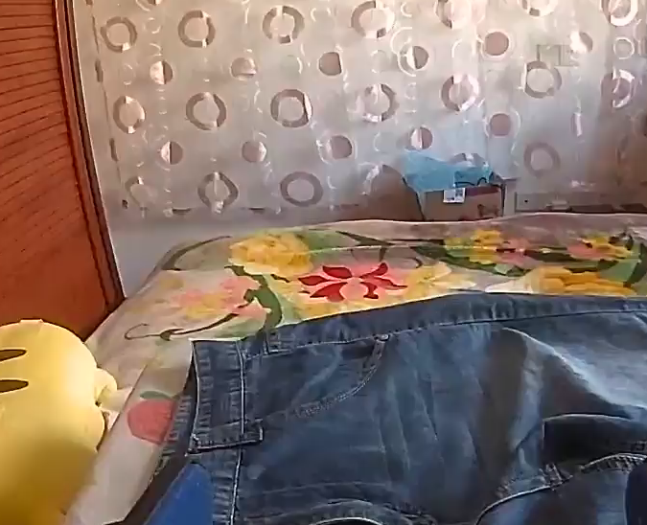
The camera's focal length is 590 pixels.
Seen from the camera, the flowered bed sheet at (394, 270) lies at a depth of 135 cm.
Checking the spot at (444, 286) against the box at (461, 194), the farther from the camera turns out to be the box at (461, 194).
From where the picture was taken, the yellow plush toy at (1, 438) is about 54 cm away.
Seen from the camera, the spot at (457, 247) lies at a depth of 145 cm.
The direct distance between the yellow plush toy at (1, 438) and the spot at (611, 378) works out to 60 cm.
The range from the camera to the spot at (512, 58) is 203 cm.
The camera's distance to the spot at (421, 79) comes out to 210 cm.
